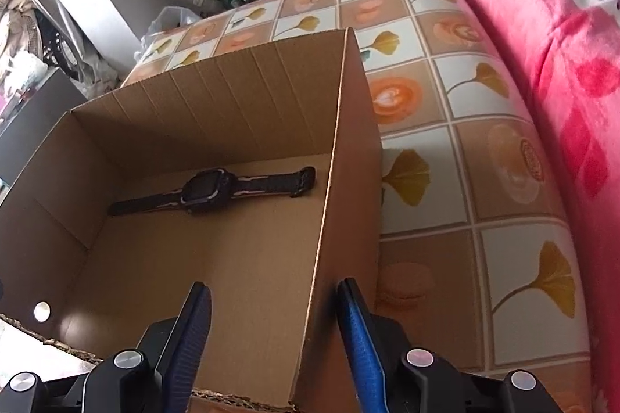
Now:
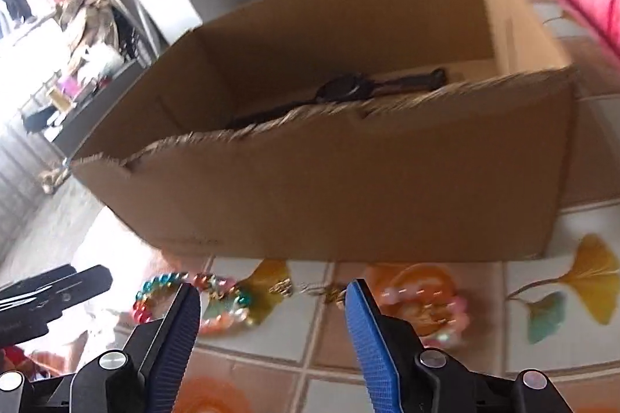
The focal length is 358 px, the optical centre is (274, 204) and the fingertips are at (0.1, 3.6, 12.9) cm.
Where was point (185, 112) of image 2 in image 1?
[66, 208]
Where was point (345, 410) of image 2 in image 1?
out of view
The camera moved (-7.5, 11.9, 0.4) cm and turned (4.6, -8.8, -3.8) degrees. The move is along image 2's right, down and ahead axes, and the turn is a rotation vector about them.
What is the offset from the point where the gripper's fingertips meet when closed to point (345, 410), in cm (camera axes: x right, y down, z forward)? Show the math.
Match in image 1: out of view, so can't triangulate
Estimated depth ≈ 15.5 cm
Right of the camera ≈ 3.6 cm
Down from the camera ≈ 10.3 cm
Offset = (right, down, depth) − fingertips = (3.6, 10.3, 15.5) − (0.1, 3.6, 12.9) = (3.5, 6.7, 2.6) cm
Is that point where the fingertips would close? no
